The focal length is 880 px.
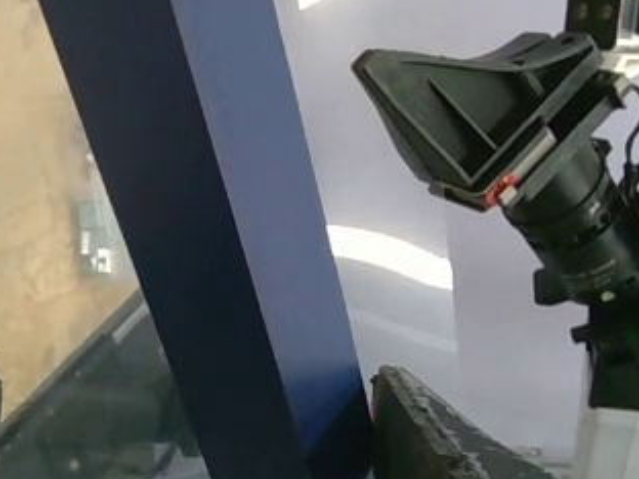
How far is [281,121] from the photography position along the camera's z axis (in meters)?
0.121

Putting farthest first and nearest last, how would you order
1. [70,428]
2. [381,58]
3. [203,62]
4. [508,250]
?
[508,250]
[70,428]
[381,58]
[203,62]

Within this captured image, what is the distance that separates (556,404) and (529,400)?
26mm

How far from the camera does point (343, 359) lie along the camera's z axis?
5.34 inches

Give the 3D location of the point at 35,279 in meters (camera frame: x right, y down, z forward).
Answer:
(-0.201, 0.028, 0.605)

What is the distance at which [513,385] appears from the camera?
92.3 cm

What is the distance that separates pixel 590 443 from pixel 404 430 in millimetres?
473

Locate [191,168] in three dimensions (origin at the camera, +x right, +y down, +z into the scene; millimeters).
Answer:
(-16, -9, 107)

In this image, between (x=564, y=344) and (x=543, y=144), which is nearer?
(x=543, y=144)

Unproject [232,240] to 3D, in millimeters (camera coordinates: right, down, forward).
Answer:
(-11, 0, 111)

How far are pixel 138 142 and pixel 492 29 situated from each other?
746mm

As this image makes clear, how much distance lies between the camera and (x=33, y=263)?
0.606 metres

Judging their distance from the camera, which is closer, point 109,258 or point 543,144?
point 543,144

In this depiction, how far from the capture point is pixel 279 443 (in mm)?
124

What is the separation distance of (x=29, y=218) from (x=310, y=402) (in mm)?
519

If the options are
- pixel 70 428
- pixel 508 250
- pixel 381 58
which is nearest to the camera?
pixel 381 58

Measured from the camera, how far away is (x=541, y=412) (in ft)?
3.034

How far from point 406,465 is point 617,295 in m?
0.419

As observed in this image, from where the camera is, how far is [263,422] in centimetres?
12.3

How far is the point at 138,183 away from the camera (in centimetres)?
10.9

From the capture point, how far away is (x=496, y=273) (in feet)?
2.917

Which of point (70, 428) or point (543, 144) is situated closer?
point (543, 144)
